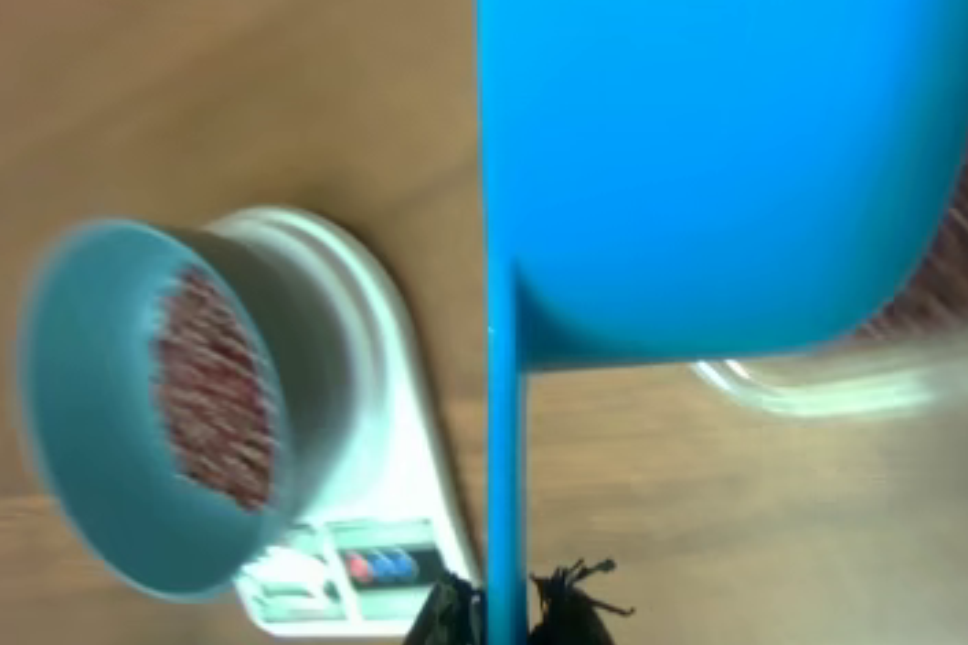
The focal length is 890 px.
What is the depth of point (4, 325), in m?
0.592
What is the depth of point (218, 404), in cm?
41.9
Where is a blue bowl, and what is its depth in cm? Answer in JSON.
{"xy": [168, 531], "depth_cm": 42.5}
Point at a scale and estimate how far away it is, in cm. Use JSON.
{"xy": [338, 583], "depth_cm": 45.8}
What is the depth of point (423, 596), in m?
0.433
